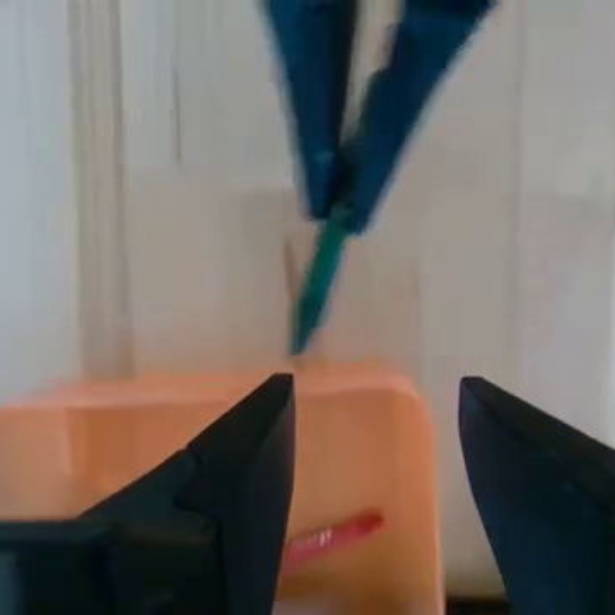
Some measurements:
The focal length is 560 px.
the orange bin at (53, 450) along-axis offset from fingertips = 135 millimeters
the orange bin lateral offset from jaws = left by 150 millimeters
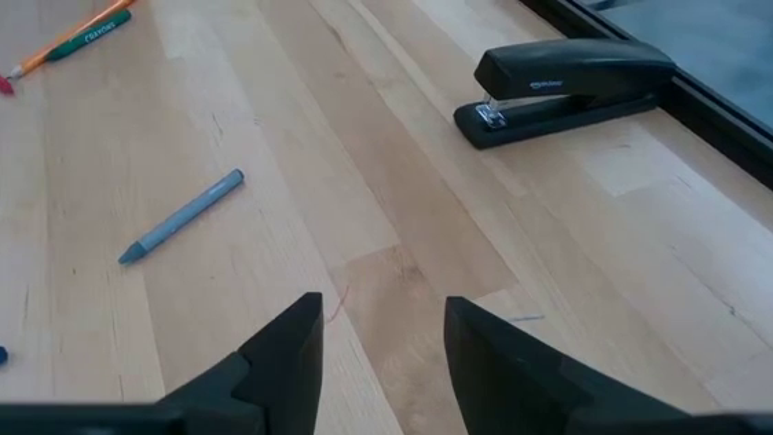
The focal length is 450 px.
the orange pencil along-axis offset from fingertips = 270 millimeters
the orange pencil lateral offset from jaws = left by 253 millimeters
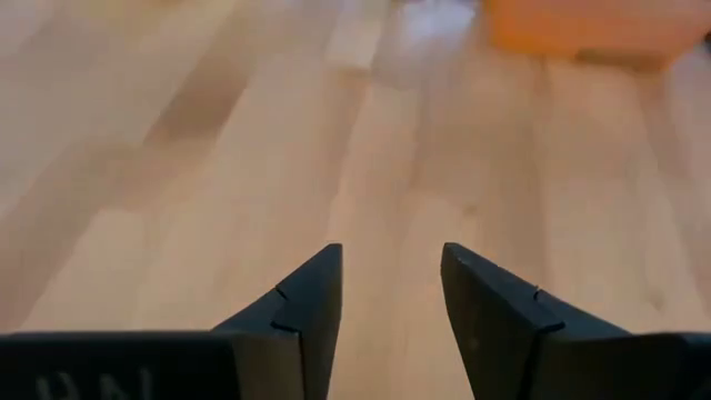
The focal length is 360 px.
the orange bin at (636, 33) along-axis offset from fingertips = 235 millimeters
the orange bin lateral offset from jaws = right by 223 millimeters
